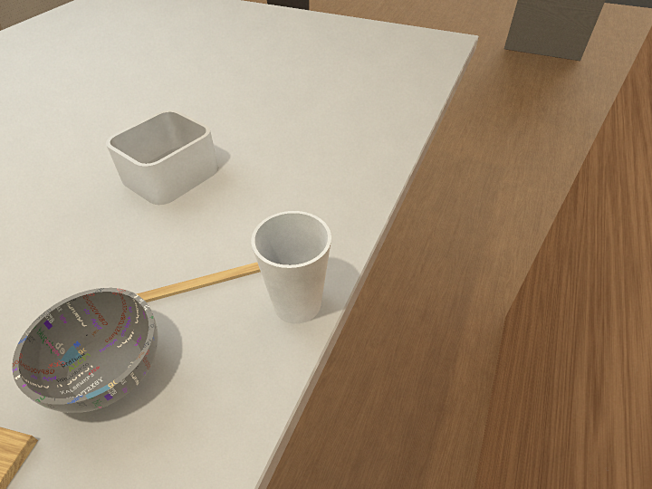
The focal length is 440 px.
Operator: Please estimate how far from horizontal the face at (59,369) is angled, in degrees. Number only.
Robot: 47
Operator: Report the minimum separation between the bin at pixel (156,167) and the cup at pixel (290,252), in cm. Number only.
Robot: 20.0
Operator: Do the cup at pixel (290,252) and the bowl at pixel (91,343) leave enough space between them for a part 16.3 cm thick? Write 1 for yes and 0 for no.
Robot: 0
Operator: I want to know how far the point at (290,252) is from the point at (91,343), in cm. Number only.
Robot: 20.5
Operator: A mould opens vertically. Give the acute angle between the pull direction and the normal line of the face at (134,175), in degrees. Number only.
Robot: 90
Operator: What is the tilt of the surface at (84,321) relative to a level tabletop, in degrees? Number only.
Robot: 62
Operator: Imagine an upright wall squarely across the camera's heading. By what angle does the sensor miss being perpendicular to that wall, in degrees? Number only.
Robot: 44
